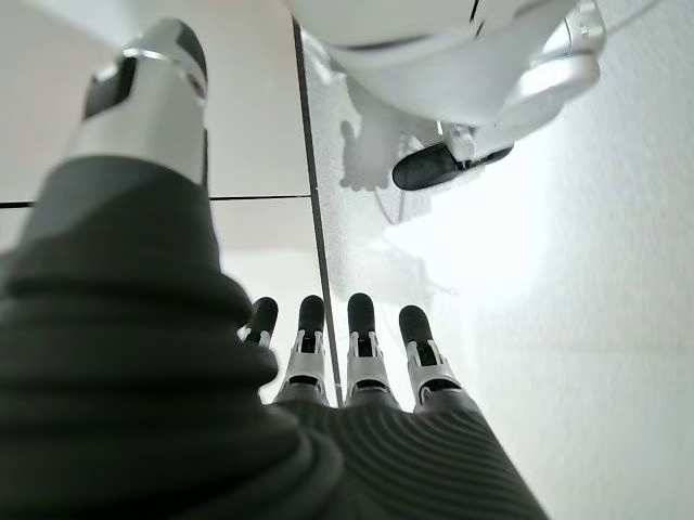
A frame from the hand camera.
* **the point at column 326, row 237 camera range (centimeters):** 62.3
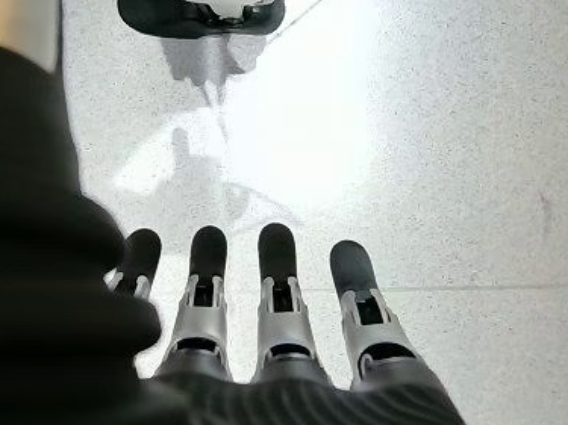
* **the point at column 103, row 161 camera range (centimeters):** 52.6
